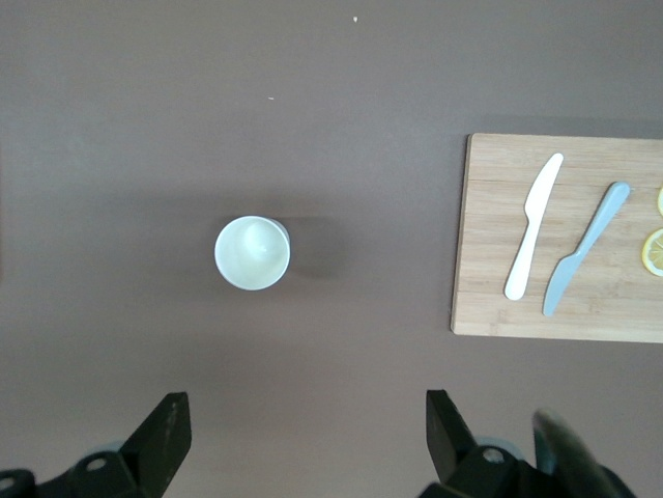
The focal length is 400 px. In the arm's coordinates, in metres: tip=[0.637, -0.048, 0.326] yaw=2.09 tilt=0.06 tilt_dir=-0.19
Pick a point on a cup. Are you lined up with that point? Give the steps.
Cup: pixel (252, 249)
Where the gripper would land: (332, 256)
Error right in the image ≈ -0.098 m
Error up in the image ≈ 0.009 m
Image right, in the arm's axes = (cos(yaw), sin(yaw)) = (cos(2.09), sin(2.09)) = (-0.496, 0.868)
Image up, in the arm's axes = (-sin(yaw), cos(yaw)) = (-0.868, -0.496)
Move = error right * image right + error up * image up = -0.098 * (-0.496, 0.868) + 0.009 * (-0.868, -0.496) = (0.041, -0.090) m
Target = tip + move = (0.637, -0.048) + (0.041, -0.090) = (0.678, -0.138) m
Length of the move = sqrt(0.041^2 + (-0.090)^2) = 0.099 m
Lined up (within 0.02 m)? 0.099 >= 0.02, so no
